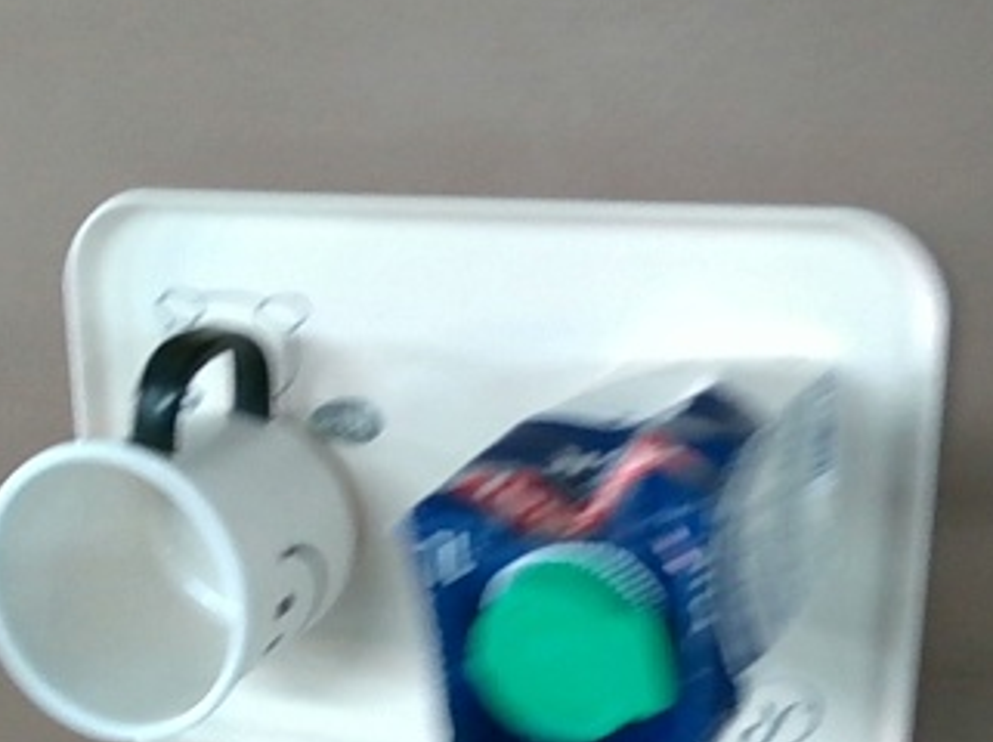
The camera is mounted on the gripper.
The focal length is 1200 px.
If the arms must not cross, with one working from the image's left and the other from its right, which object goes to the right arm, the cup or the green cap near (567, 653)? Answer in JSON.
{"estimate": "the green cap"}
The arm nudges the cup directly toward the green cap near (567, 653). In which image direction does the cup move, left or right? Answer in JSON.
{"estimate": "right"}
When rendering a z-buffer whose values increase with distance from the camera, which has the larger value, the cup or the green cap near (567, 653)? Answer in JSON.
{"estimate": "the cup"}
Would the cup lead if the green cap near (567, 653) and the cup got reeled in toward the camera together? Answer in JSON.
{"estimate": "no"}
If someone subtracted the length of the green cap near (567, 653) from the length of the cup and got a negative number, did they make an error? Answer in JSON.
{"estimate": "yes"}
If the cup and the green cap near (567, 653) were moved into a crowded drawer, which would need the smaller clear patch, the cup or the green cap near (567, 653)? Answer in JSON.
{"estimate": "the green cap"}
